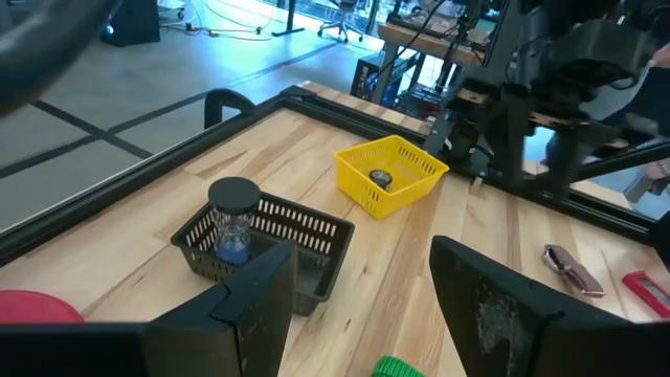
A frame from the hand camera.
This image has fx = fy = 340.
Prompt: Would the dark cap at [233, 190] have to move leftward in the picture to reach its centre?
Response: no

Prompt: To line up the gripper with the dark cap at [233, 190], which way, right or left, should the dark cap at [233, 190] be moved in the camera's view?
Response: right

